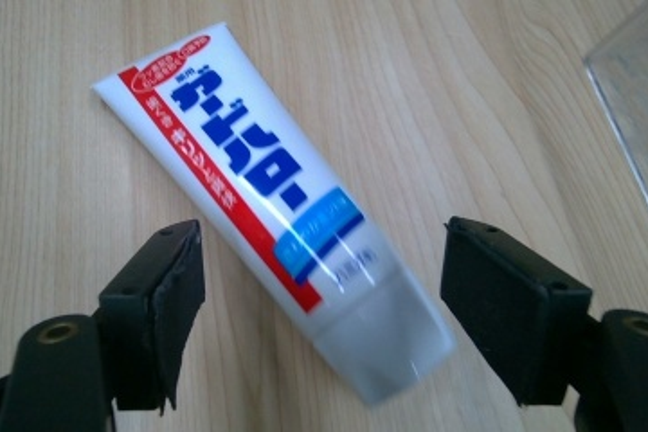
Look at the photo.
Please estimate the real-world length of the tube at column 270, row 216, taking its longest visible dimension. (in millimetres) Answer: 147 millimetres
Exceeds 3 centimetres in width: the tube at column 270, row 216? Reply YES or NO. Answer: YES
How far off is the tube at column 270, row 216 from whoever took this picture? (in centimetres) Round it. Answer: 13 centimetres
